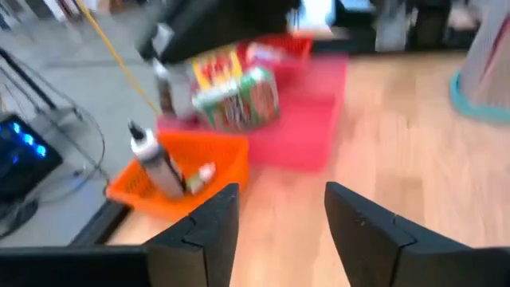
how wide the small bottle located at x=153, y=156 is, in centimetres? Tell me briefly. About 3.1 centimeters, judging by the image.
